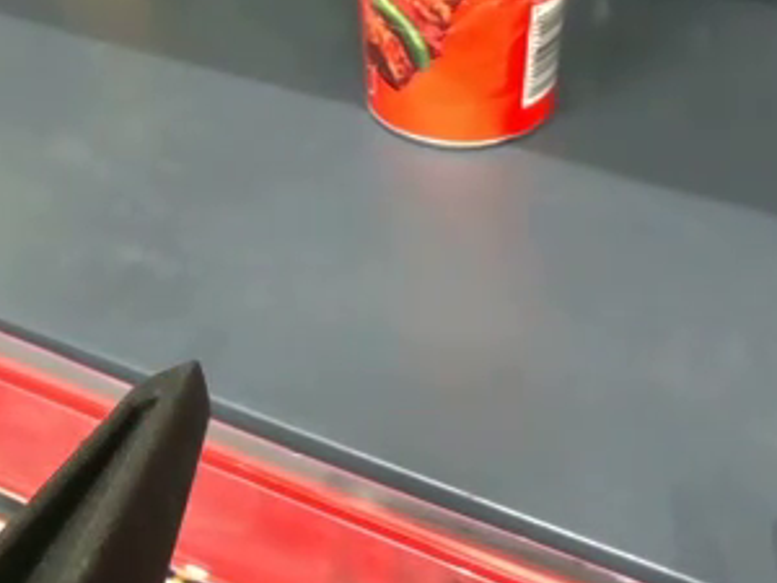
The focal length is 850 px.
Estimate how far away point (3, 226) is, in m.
0.290
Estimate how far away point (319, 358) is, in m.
0.252
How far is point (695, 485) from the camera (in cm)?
22.3
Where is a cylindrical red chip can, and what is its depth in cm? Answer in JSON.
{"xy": [462, 9], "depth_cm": 29.4}
